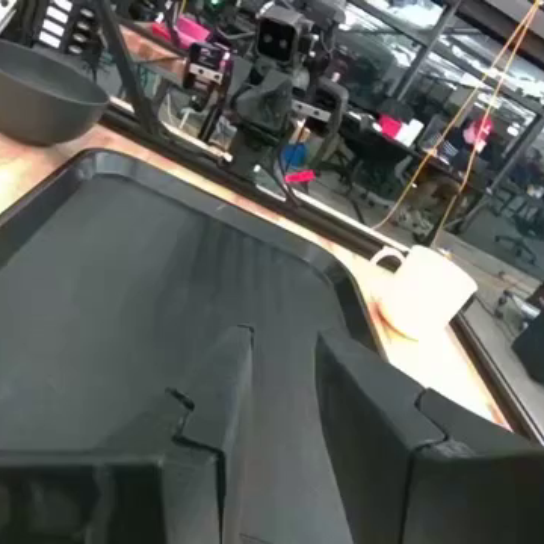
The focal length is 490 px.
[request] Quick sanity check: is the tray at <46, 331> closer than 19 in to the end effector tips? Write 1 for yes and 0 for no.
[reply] 1
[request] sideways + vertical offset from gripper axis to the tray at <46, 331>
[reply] left 5.5 in, then down 3.7 in
